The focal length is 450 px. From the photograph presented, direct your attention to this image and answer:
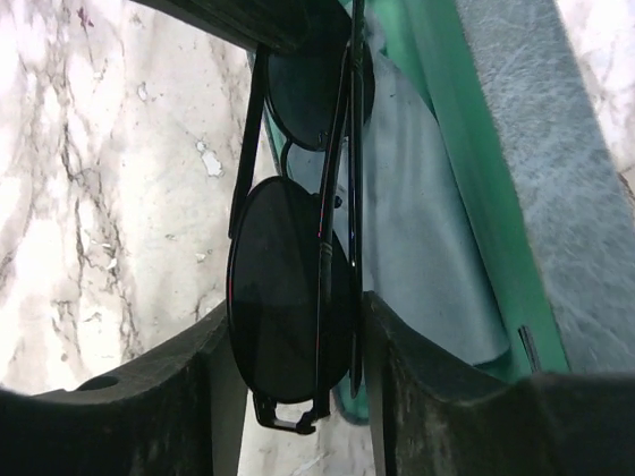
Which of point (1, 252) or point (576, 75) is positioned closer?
point (576, 75)

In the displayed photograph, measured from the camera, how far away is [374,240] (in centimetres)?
16.0

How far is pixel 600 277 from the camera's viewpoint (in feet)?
0.235

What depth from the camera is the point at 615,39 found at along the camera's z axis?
0.481 feet

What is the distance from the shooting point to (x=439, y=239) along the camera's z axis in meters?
0.149

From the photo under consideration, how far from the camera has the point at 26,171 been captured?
235mm

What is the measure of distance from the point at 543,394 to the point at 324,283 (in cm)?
8.5

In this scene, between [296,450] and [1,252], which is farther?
[1,252]

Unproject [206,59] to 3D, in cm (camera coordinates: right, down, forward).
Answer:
(-5.0, -8.1, 20.1)

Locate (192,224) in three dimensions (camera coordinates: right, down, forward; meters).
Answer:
(-0.055, -0.006, 0.198)

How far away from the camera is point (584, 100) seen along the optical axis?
0.075 metres

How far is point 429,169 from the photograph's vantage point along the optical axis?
0.153m

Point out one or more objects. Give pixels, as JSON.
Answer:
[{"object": "wire-frame sunglasses", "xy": [291, 297]}]

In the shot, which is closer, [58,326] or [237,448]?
[237,448]

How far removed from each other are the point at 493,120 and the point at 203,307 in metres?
0.149

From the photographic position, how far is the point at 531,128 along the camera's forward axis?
7.7cm

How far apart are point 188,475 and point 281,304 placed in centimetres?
4.5

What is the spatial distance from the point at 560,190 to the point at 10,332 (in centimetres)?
26.2
